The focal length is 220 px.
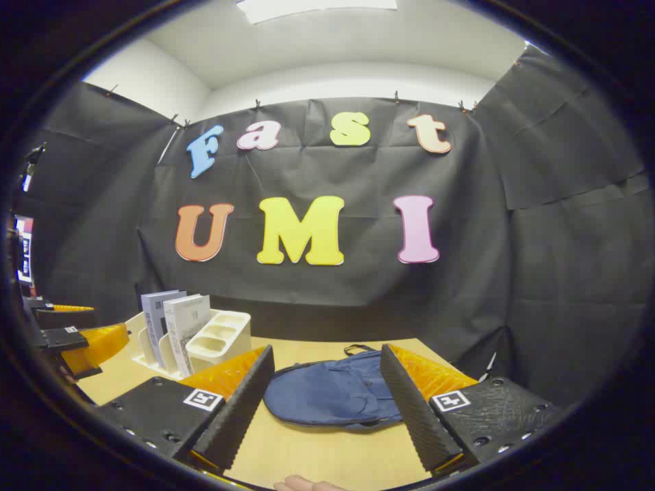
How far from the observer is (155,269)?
0.861 metres

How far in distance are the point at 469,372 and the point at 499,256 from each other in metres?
0.610

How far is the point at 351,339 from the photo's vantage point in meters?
0.801

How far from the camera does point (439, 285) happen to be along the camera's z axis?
0.774 m

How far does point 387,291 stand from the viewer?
2.603 feet

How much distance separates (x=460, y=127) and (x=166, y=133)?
1807mm

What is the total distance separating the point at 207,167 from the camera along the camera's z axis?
95.3cm

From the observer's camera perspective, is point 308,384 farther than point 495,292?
No

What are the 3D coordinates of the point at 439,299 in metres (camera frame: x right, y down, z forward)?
(0.446, 0.240, 0.769)

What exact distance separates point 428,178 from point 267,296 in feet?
2.940

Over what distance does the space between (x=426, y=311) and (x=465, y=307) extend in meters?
0.174

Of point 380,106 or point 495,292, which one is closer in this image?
point 495,292

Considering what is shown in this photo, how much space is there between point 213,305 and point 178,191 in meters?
0.702

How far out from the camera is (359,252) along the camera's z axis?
83.3 centimetres

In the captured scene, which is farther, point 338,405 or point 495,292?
point 495,292

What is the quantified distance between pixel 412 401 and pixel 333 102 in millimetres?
1354

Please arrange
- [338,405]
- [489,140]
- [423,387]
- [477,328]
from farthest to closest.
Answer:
[489,140] → [477,328] → [338,405] → [423,387]

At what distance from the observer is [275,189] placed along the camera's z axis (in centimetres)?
91.1

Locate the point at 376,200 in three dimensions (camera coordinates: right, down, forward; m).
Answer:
(0.202, -0.211, 0.875)

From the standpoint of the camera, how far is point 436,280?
779 millimetres

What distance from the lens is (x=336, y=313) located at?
80.2 cm

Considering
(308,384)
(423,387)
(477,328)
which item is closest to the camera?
(423,387)

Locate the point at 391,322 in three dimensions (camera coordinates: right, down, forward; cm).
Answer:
(25.9, 34.8, 80.0)
